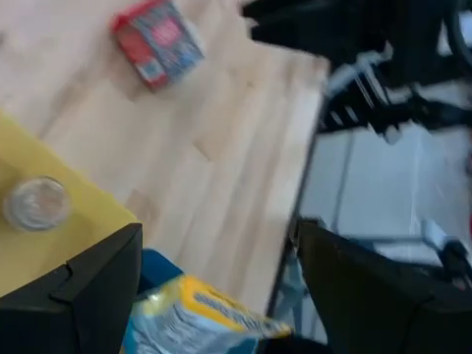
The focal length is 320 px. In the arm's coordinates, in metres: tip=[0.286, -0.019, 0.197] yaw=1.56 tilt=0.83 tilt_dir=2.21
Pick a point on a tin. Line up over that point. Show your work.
Tin: pixel (157, 41)
Where the gripper would land: (64, 226)
Offset right in the image ≈ 0.087 m
Offset up in the image ≈ 0.181 m
Image right, in the arm's axes = (cos(yaw), sin(yaw)) = (cos(1.56), sin(1.56)) = (0.011, 1.000)
Image up, in the arm's axes = (-sin(yaw), cos(yaw)) = (-1.000, 0.011)
Move = offset right · image right + offset up · image up = 0.087 · (0.011, 1.000) + 0.181 · (-1.000, 0.011) = (-0.180, 0.089) m
New position = tip + move = (0.286, -0.019) + (-0.180, 0.089) = (0.106, 0.070) m
Distance to move = √((-0.180)² + 0.089²) = 0.201 m
Lined up before the move (within 0.02 m)? 0.201 ≥ 0.02, so no
